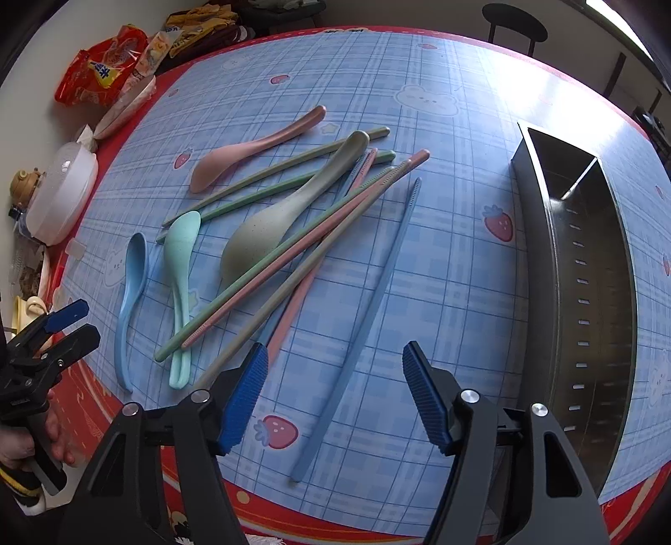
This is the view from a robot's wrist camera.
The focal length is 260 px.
Question: How far apart are pixel (261, 279) and pixel (520, 333) in real space, point to point, in cm?
Answer: 17.2 centimeters

Question: I'd like to know the distance between pixel (247, 271) and pixel (469, 167). In cm, please.
Answer: 18.5 centimeters

Question: What's the z-distance of pixel (227, 406) from the camera, in cm?
Answer: 7.1 centimeters

Question: Going by depth from the camera, is pixel (520, 333) the nearer one relative to pixel (547, 325)?
Answer: No

Question: What's the distance from my viewpoint to pixel (261, 279), in cm?
Answer: 15.8 centimeters

Question: Which has the larger depth value, pixel (469, 167) or pixel (518, 265)?
Answer: Pixel (469, 167)

Question: Estimate the distance from the camera to pixel (247, 271). In cm, please.
Answer: 16.1 centimeters

Question: dist pixel (547, 325) to pixel (227, 406), in cm?
Answer: 15.7 centimeters

